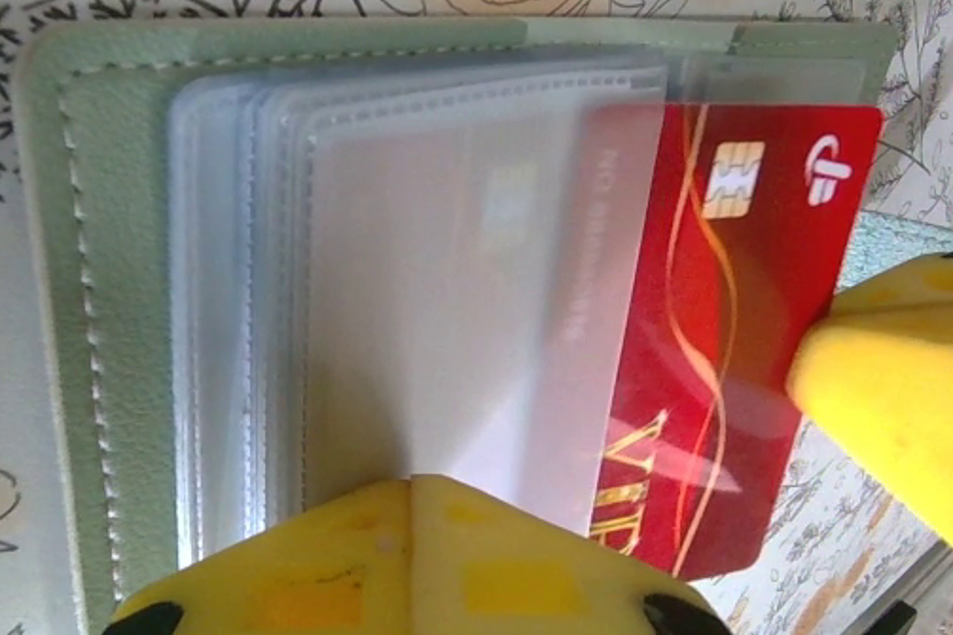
Find the left/right offset of the open card holder at column 99, row 361 relative to the tips of the gripper. Give it in m. Use signs: + is right.
Answer: -0.032
From the gripper's perspective, how far above or below its aim is the open card holder at column 99, row 361 (m)? Use signs: + is up.
Answer: 0.029
